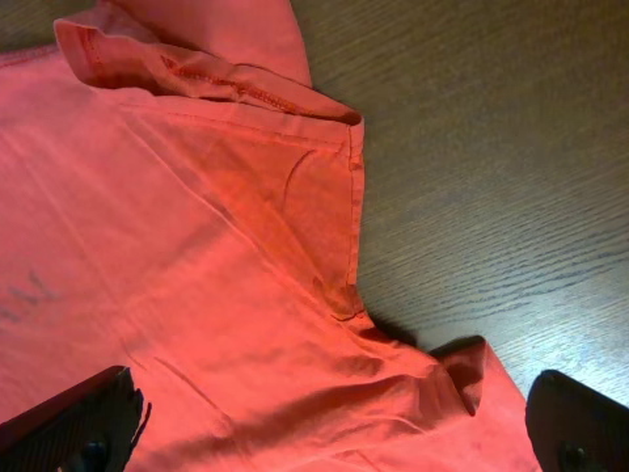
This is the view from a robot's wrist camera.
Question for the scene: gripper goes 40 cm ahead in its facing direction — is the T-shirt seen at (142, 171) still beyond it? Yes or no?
no
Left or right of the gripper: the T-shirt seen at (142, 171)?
Left, judging by the image.
